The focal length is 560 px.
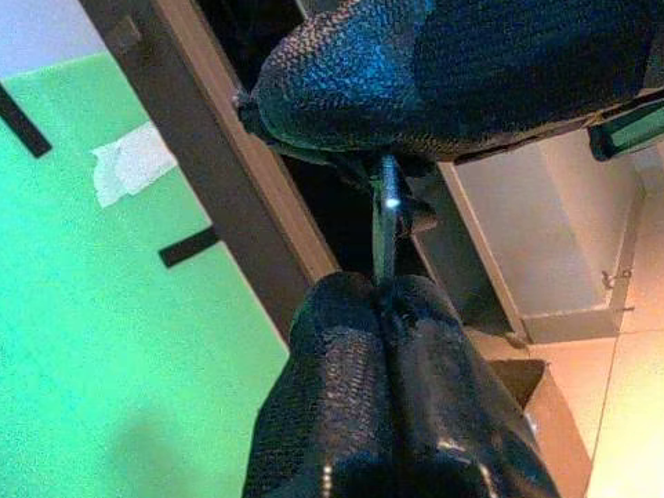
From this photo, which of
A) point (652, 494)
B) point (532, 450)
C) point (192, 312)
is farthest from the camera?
point (652, 494)

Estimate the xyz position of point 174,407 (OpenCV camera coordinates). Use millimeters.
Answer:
(-131, 133, 464)

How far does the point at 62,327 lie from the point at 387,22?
40.0 centimetres

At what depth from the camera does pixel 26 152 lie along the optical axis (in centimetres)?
42.4

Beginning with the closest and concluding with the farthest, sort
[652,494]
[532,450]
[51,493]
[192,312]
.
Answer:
1. [532,450]
2. [51,493]
3. [192,312]
4. [652,494]

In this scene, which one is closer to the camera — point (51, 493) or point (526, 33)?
point (526, 33)

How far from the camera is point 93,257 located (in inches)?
17.44

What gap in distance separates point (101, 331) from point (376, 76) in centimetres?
40.7

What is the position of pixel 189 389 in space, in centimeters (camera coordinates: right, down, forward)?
(-12.2, 12.2, 47.9)

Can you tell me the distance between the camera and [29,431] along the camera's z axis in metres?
0.38

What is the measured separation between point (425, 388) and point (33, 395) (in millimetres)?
400

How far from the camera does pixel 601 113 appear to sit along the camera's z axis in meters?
0.09

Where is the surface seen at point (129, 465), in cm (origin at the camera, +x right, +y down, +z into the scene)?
(-15.6, 16.7, 42.4)

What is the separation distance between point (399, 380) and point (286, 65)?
5.1 cm

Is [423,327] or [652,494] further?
[652,494]

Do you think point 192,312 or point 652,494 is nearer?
point 192,312

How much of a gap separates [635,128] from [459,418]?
0.401 ft

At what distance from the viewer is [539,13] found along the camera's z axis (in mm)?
77

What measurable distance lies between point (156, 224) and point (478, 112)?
0.45 metres

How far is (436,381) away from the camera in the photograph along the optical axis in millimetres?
65

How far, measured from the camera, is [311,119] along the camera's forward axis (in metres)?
0.09

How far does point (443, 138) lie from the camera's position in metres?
0.08

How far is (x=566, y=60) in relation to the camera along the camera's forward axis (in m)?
0.08
